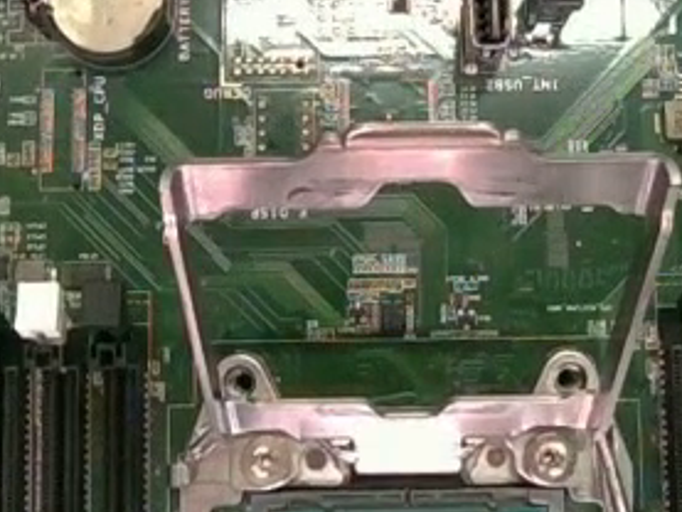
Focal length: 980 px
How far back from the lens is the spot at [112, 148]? ~171 millimeters
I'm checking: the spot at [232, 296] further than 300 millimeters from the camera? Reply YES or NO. NO
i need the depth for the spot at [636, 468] ~163 millimeters
